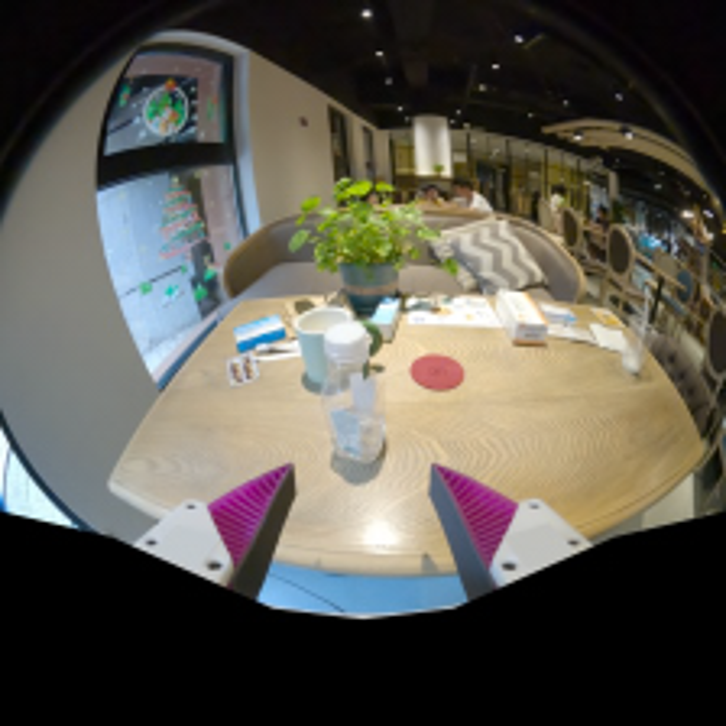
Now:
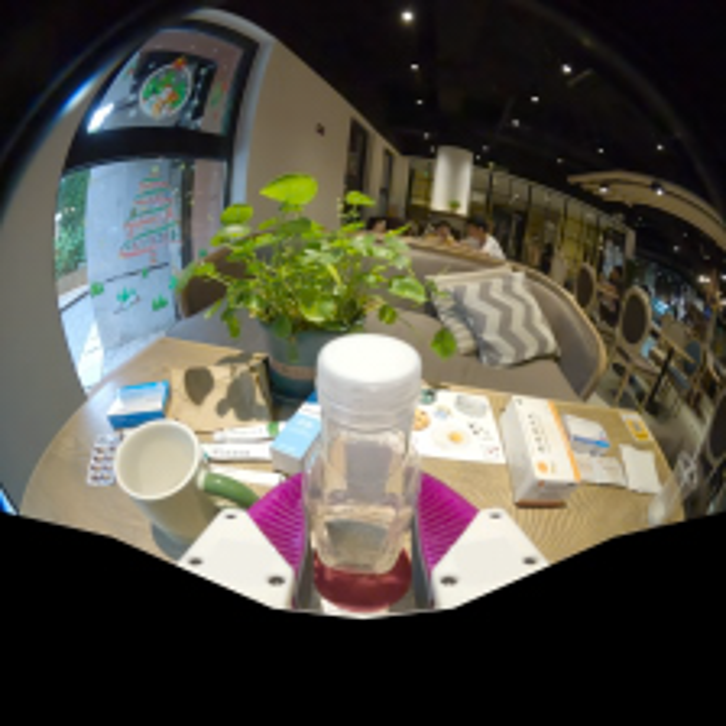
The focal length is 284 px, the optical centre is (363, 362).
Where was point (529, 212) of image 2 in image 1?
[511, 165]
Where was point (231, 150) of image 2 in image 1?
[234, 154]
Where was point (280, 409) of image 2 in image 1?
[361, 315]
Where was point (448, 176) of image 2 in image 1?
[428, 142]
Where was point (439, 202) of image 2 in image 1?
[423, 168]
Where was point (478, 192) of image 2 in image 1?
[458, 153]
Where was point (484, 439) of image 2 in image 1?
[486, 317]
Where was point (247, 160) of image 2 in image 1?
[251, 160]
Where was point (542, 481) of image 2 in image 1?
[522, 324]
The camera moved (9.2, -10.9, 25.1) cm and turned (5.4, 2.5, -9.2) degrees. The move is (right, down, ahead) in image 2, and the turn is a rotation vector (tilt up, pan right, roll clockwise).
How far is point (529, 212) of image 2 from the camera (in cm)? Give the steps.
Same point in image 1: (511, 165)
Lens distortion: too large to triangulate
Depth ≈ 456.3 cm
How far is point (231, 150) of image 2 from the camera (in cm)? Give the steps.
Same point in image 1: (234, 154)
Lens distortion: too large to triangulate
Depth ≈ 118.2 cm
